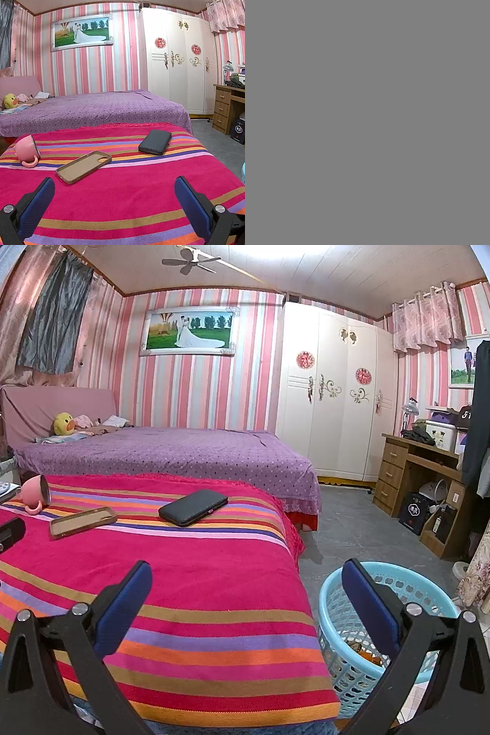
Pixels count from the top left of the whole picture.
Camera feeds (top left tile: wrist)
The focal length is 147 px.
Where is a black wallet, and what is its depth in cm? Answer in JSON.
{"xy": [155, 141], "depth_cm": 45.7}
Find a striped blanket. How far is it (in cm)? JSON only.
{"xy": [108, 199], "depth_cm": 26.5}
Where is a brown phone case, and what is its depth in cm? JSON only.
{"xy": [83, 167], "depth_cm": 37.4}
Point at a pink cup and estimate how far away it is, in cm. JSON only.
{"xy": [26, 149], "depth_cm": 37.4}
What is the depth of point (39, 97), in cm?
255.4
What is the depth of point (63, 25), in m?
2.341
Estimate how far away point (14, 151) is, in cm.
45.8
